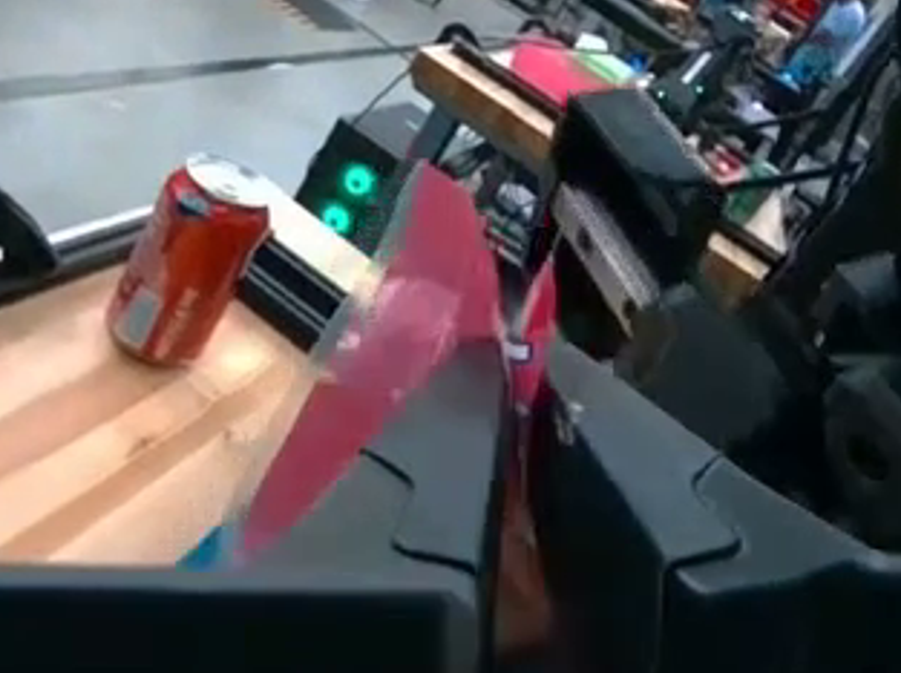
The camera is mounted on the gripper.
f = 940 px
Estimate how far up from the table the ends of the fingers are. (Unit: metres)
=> 0.327 metres
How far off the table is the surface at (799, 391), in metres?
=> 0.330 metres
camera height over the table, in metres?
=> 0.377 metres
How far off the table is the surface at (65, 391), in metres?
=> 0.000 metres
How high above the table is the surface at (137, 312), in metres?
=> 0.028 metres
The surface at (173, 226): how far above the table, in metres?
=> 0.090 metres
